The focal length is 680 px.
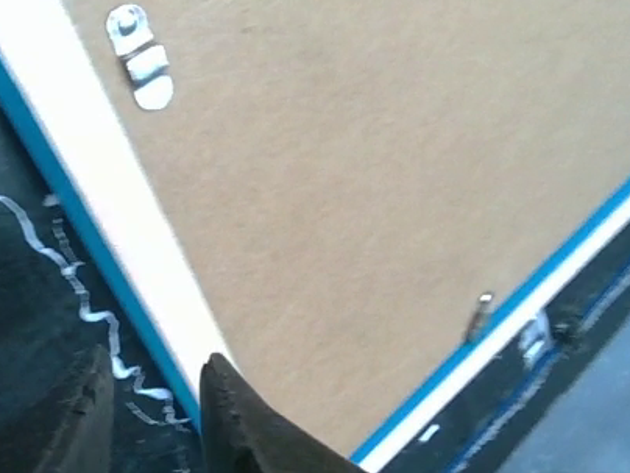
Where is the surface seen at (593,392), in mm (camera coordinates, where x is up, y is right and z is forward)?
(-107, 184, 502)

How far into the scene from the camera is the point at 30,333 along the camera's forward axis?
0.160m

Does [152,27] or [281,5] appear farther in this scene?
[281,5]

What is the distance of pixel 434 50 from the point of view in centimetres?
21.2

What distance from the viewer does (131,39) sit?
0.462 ft

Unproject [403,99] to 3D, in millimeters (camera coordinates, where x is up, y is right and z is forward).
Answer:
(40, 24, 210)

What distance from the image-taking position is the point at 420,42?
0.676ft

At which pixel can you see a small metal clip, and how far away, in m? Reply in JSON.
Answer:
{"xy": [144, 55], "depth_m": 0.144}

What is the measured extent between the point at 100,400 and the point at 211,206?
6.5 cm

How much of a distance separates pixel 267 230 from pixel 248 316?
1.06 inches

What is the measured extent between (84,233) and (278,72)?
62 mm

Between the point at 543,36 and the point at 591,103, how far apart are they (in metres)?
0.055

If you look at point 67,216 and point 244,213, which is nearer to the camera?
point 67,216

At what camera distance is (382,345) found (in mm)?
257

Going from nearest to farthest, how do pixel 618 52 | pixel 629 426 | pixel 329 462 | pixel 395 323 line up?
1. pixel 329 462
2. pixel 395 323
3. pixel 618 52
4. pixel 629 426

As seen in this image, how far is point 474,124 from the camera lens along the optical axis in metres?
0.242

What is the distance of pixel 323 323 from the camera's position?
0.741 feet

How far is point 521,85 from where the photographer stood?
0.253m
